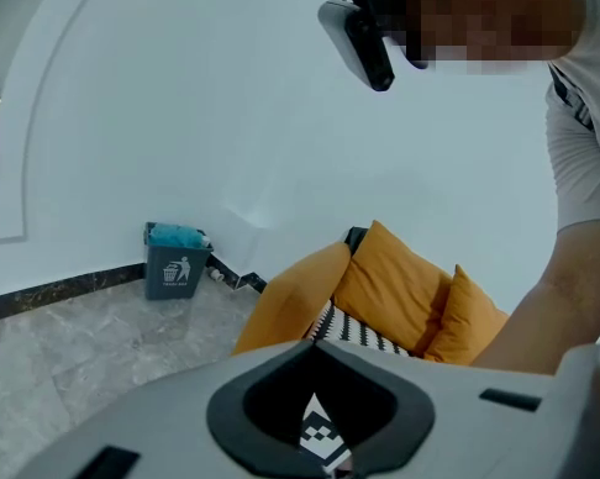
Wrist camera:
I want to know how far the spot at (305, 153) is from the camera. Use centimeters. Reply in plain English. Around 92.2 centimeters.
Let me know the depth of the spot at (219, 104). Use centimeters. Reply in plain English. It's 70.8 centimeters away.
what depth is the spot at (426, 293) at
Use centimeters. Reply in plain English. Somewhere near 56.8 centimeters.
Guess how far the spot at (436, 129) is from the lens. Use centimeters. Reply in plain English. Around 69.4 centimeters.
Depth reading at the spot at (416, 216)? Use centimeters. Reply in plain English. Somewhere near 77.7 centimeters.
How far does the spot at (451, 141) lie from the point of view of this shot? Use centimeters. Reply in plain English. Estimated at 67.7 centimeters.
